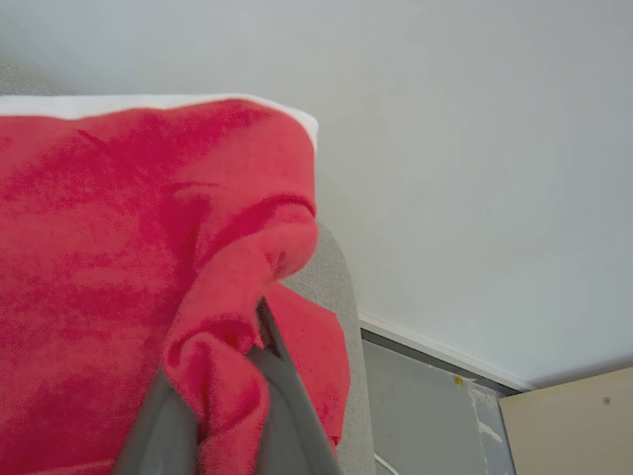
depth reading for the surface at (54,259): 14 cm
the surface at (508,31) camera distance: 37 cm
distance between the surface at (4,376) and the surface at (399,140): 39 cm
the surface at (14,294) camera depth: 13 cm
